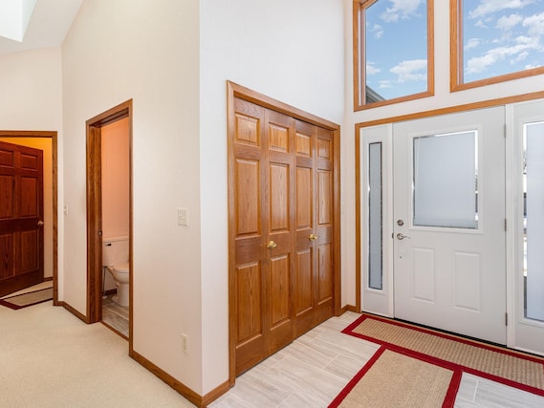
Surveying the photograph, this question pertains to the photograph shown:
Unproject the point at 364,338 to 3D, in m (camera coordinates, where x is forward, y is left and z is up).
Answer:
(2.71, -0.83, -1.20)

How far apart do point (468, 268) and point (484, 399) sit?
1121 millimetres

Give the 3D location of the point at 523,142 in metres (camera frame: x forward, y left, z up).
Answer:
(2.47, -2.02, 0.49)

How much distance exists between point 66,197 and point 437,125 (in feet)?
13.1

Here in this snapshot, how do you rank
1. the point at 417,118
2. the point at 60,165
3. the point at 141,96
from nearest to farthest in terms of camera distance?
the point at 141,96
the point at 417,118
the point at 60,165

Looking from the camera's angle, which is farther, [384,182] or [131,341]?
[384,182]

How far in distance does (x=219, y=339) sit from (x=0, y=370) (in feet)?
5.56

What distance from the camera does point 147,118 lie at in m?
2.20

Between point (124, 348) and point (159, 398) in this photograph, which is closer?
point (159, 398)

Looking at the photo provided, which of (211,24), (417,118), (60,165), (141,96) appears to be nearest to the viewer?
(211,24)

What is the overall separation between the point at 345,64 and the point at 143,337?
130 inches

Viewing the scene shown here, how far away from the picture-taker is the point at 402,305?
306cm

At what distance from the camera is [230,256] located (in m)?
1.99

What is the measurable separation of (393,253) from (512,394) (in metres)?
1.38

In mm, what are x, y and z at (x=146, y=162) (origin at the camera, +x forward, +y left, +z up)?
(2219, 924, 303)

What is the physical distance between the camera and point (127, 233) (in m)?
3.85

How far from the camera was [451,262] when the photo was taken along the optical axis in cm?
281

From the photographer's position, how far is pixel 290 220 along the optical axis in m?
2.58

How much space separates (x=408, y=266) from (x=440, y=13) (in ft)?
7.83

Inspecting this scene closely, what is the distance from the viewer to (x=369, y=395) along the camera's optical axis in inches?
76.6

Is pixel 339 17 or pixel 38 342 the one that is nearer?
pixel 38 342

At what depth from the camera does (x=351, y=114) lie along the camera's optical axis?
3.33 meters

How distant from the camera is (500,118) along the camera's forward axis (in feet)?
8.35
